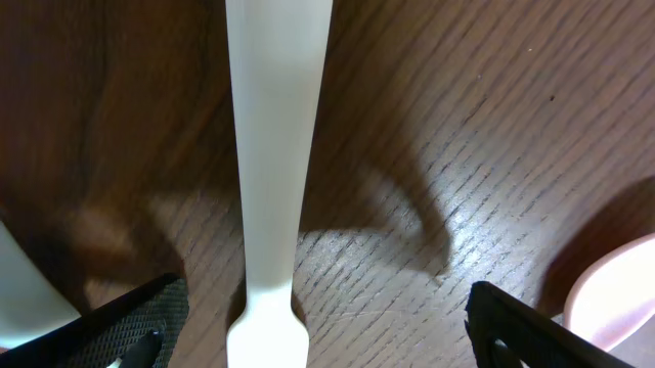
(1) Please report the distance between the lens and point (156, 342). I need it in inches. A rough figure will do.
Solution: around 3 inches
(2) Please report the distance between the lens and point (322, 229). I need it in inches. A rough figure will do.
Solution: around 4 inches
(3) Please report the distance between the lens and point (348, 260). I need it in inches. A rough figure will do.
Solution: around 4 inches
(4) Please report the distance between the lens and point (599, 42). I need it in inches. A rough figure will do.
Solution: around 3 inches
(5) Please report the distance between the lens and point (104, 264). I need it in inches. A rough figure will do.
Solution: around 4 inches
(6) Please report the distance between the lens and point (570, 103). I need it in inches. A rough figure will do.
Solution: around 3 inches
